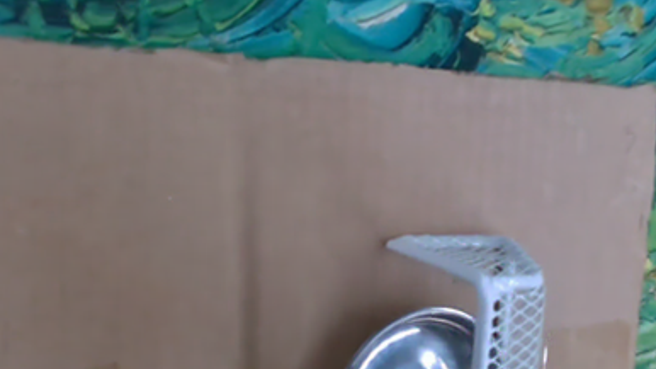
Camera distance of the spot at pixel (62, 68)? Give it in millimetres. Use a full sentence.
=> Relative to the camera, the spot at pixel (62, 68) sits at a depth of 236 mm.
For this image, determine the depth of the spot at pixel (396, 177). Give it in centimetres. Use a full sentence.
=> From the viewpoint of this photo, the spot at pixel (396, 177) is 28.8 cm away.
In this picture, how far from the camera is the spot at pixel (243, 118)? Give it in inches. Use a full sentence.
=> The z-distance from the camera to the spot at pixel (243, 118) is 10.3 in.
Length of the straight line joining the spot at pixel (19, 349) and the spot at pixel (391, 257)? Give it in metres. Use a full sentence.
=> Taking depth into account, the spot at pixel (19, 349) and the spot at pixel (391, 257) are 0.130 m apart.
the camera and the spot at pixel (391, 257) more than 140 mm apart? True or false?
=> true
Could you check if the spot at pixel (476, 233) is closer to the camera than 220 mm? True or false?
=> false
